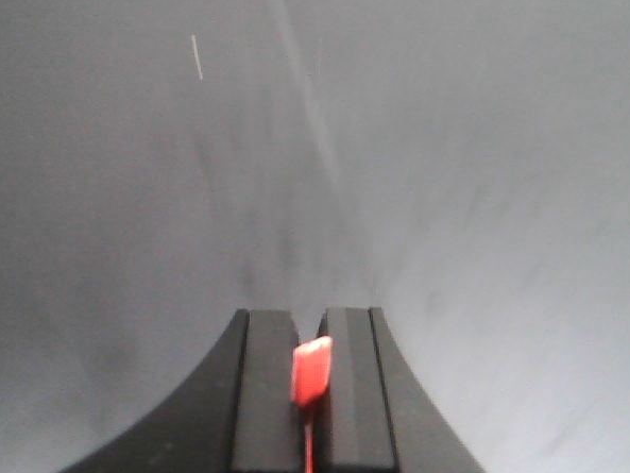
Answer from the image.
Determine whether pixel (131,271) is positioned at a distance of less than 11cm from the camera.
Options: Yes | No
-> No
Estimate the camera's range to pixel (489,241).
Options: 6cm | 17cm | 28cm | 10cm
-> 28cm
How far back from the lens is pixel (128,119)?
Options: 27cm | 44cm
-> 27cm
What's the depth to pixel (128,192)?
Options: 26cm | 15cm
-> 26cm
